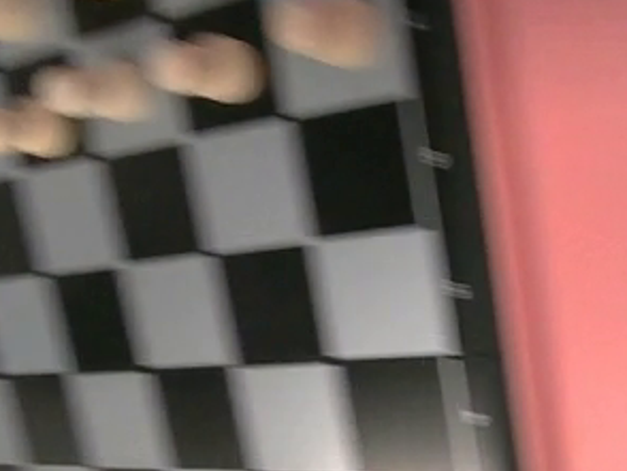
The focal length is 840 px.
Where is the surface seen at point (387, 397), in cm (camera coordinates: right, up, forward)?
(1.9, -4.2, 21.5)

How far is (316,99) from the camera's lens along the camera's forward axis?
208 millimetres

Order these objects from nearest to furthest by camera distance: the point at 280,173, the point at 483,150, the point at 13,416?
the point at 483,150 → the point at 280,173 → the point at 13,416

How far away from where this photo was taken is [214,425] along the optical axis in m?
0.241

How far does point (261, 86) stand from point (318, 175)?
0.027 m

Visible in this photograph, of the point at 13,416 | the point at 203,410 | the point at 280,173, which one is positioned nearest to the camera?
the point at 280,173

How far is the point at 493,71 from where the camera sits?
7.67 inches

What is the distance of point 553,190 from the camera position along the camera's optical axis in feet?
0.649

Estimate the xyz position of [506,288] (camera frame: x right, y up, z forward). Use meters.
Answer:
(0.046, -0.013, 0.198)

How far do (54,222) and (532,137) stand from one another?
142 mm

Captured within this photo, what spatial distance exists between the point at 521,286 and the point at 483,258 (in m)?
0.013

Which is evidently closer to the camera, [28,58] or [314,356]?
[314,356]

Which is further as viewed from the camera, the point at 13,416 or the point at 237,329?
the point at 13,416

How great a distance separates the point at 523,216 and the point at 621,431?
0.193ft

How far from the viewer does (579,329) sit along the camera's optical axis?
0.202 m

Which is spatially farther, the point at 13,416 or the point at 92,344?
the point at 13,416

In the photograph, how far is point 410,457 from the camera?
21.5 cm

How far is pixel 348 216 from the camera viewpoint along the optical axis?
210 mm

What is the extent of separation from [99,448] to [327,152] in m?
0.126

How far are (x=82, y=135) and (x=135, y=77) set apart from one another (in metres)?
0.027

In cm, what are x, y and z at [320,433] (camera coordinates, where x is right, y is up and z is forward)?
(0.2, -5.4, 22.5)

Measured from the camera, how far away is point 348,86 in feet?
0.670

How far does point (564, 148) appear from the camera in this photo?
19.5 cm
